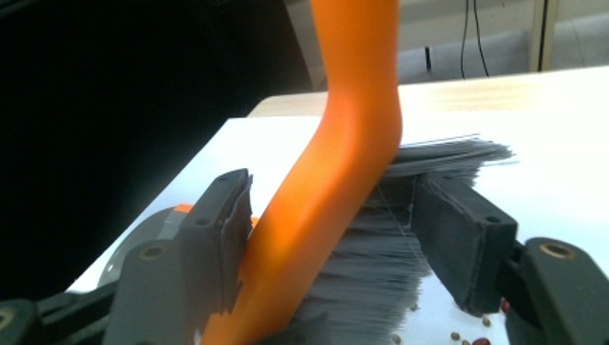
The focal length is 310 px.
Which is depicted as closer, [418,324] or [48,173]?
[418,324]

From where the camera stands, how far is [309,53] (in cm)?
156.6

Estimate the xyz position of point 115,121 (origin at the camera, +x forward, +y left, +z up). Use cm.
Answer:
(94.7, 57.4, 15.3)

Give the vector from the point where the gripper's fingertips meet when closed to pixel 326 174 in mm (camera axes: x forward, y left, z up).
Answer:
(-35, 3, 6)

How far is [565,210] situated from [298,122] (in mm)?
327

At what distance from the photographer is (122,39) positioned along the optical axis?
983mm

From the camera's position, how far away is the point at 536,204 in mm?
236

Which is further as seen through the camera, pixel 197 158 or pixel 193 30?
pixel 193 30

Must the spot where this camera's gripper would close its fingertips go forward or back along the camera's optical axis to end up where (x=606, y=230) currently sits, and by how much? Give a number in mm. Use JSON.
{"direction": "forward", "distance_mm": 93}

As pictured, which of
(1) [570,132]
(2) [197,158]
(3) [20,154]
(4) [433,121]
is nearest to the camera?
(1) [570,132]

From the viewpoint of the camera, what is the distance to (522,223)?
230 millimetres

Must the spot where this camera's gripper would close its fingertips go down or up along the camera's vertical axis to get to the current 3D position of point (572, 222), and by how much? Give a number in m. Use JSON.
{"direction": "down", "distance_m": 0.029}

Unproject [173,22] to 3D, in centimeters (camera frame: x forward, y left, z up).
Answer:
(112.3, 47.3, 54.1)

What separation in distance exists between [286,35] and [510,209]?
1.124m

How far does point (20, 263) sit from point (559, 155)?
1.066m

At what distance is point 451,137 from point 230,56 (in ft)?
3.719

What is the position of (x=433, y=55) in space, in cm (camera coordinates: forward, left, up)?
(174.9, -72.8, 65.5)

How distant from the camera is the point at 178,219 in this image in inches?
15.29

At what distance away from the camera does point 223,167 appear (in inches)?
17.85

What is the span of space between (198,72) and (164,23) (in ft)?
0.653

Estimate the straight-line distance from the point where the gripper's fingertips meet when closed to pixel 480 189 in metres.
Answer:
0.210

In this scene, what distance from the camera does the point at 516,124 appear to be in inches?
11.82

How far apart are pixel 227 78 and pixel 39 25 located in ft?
2.013

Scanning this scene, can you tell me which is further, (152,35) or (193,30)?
(193,30)

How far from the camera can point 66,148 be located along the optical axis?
0.845 m

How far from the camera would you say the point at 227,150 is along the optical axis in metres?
0.486

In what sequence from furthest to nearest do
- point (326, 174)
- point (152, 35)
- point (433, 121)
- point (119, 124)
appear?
point (152, 35) > point (119, 124) > point (433, 121) > point (326, 174)
